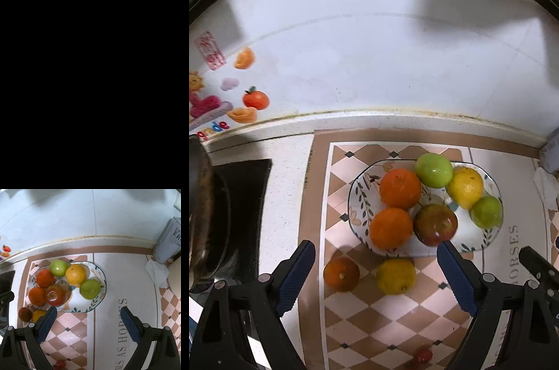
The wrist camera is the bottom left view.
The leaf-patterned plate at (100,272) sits 26 centimetres from the camera.
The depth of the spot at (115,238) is 29 centimetres.
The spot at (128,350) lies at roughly 19 centimetres from the camera.
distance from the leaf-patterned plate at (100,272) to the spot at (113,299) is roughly 9 centimetres
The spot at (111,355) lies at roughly 19 centimetres from the camera.
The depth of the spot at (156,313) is 22 centimetres.
